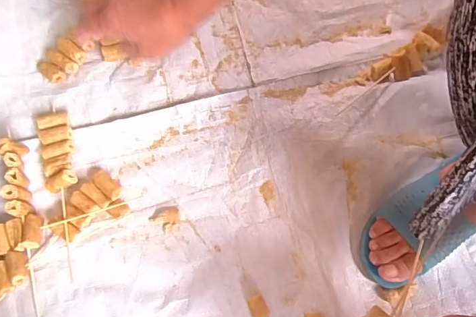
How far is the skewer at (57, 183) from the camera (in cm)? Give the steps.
Endpoints: (49, 112), (72, 281)
True span ≈ 20.8 cm
Span in the image = sqrt((72 - 49)^2 + (281 - 112)^2) = 171 px
Focal length ≈ 380 px
Distance = focal length * true span / span in the image = 380 * 20.8 / 171 = 46.2 cm
